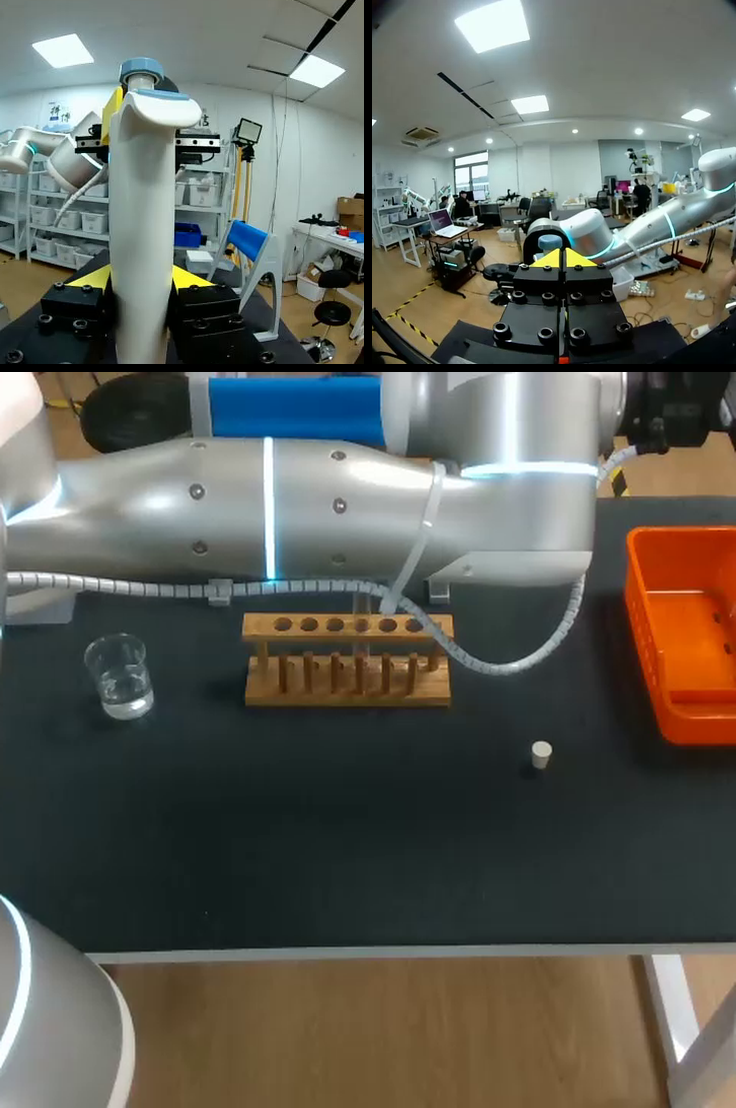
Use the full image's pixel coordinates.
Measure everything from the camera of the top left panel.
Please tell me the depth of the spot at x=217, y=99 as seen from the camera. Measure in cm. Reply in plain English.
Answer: The spot at x=217, y=99 is at a depth of 283.2 cm.
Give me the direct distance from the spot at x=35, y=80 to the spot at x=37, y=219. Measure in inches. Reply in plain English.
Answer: The segment joining the spot at x=35, y=80 and the spot at x=37, y=219 has a length of 83.8 in.
